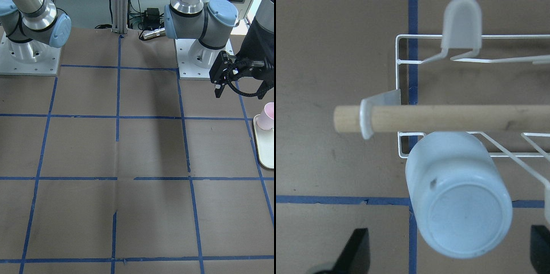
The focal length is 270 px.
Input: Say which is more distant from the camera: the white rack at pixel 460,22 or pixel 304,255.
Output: pixel 304,255
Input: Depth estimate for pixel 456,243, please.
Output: 15.4cm
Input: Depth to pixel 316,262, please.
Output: 34.6cm
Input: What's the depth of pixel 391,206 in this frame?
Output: 32.6cm
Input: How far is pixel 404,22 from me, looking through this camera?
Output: 28.4cm
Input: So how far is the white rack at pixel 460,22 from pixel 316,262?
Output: 33.9cm
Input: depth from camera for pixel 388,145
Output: 31.1cm
